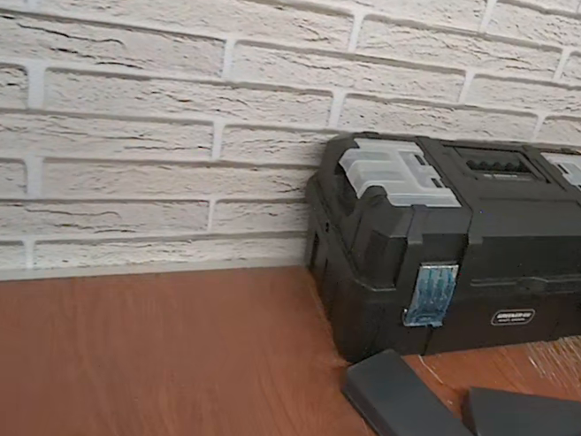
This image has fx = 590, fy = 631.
Input: How far does the spot at pixel x=182, y=404 lie from the point of view of this shot? (Unit: mm) Tell me briefly.
Output: That's 588 mm.
Input: Tell me how far into the scene the spot at pixel x=516, y=395 sits, measured from the camera. (Unit: mm) Tell me briefly.
Output: Approximately 612 mm.
Input: the spot at pixel x=88, y=248 further than 300 mm from cam
Write 1 for yes and 0 for no.
Output: 1
Input: Measure the straight-line distance from the spot at pixel x=88, y=248 to the spot at pixel x=516, y=395. (Unit: mm) Tell me briefly.
Output: My estimate is 504 mm.
Input: What's the z-distance of the spot at pixel x=493, y=309 from the camera? (Unit: mm) Tell me briefly.
Output: Roughly 661 mm.
Input: Determine whether the spot at pixel x=283, y=385 is located at a distance greater than 900 mm from the camera. Write 1 for yes and 0 for no.
Output: 0
Input: Does the gap between the lens and the spot at pixel x=26, y=206 exceed 350 mm? Write 1 for yes and 0 for no.
Output: 1
Input: Could you tell me how far apart the spot at pixel x=182, y=404 and the spot at pixel x=26, y=206 really are? (Unit: mm) Tell me briefly.
Output: About 271 mm apart.
